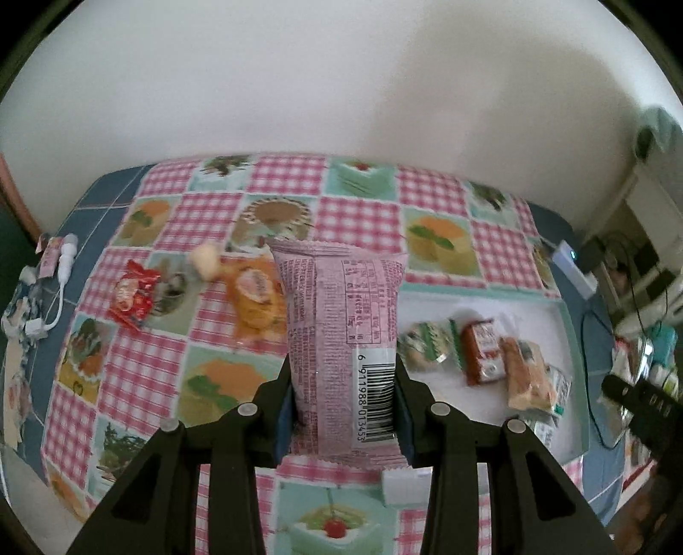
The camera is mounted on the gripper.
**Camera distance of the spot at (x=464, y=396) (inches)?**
9.8 inches

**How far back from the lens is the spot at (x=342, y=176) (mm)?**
401 millimetres

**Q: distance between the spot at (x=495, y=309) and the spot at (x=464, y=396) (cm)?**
12.8 centimetres

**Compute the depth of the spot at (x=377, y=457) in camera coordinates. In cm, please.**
9.0 centimetres

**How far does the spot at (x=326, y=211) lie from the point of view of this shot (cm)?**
37.3 centimetres

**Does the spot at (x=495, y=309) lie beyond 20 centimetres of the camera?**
Yes

